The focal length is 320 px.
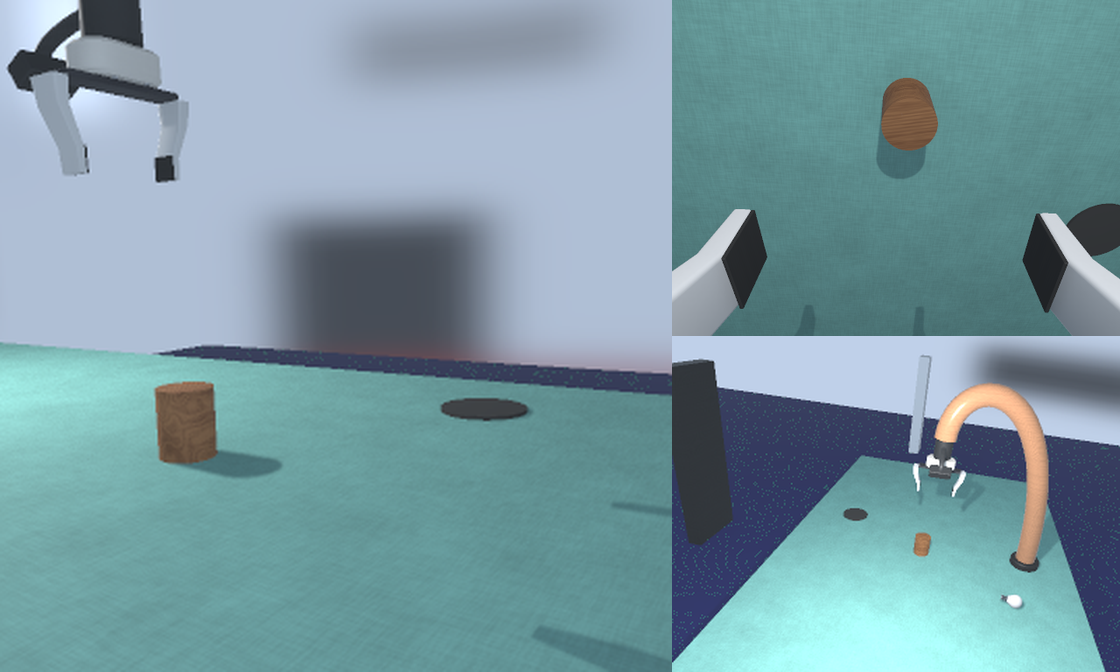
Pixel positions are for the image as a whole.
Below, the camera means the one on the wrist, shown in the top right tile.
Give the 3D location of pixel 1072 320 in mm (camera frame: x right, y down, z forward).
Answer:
(50, 43, 91)

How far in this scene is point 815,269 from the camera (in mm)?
463

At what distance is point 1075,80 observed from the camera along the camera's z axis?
12.82 inches

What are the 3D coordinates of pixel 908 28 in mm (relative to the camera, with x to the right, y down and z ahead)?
(12, -128, 297)

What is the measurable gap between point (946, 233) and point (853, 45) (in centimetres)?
26.2

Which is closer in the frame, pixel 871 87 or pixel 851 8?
pixel 851 8

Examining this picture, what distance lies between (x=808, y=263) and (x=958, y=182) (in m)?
0.239

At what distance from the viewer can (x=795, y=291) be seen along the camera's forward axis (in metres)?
0.488

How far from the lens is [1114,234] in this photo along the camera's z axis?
1.417 feet

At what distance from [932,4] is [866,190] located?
0.697ft

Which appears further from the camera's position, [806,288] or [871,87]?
[806,288]

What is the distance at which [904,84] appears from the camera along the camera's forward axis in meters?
0.303

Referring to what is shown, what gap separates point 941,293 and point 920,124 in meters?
0.317

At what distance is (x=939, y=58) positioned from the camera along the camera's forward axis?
12.28 inches

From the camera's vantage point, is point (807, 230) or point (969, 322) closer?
point (807, 230)

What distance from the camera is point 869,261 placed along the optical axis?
1.500ft

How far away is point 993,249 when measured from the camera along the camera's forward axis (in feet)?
1.471
